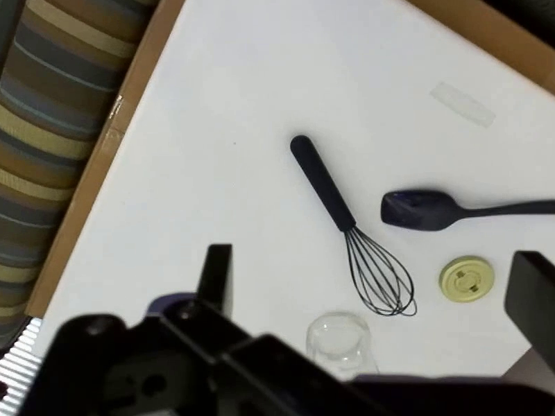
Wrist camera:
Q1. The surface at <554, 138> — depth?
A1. ~55.1cm

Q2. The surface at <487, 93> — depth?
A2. ~52.9cm

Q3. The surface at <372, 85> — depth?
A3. ~52.7cm

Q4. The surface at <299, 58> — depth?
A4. ~51.5cm

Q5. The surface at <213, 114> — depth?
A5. ~54.4cm

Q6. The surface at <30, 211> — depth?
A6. ~64.0cm

